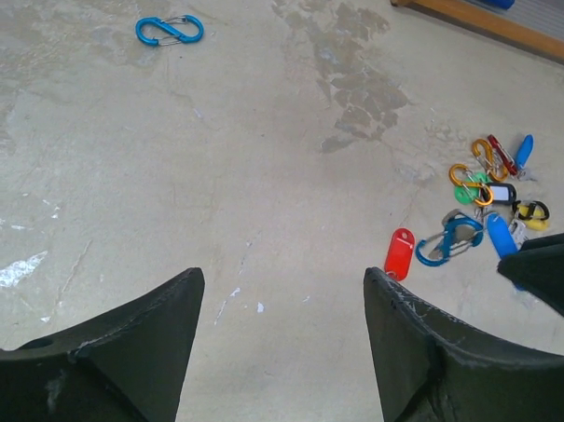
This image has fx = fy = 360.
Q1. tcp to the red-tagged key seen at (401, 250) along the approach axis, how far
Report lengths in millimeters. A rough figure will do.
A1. 109 mm from the fingertips.

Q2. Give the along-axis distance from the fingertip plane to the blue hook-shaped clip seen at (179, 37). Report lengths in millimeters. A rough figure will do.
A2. 217 mm along the approach axis.

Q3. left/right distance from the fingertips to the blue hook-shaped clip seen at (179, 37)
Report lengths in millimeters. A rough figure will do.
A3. About 89 mm left.

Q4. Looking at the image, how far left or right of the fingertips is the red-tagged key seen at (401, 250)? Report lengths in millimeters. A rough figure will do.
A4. For the red-tagged key seen at (401, 250): 95 mm right.

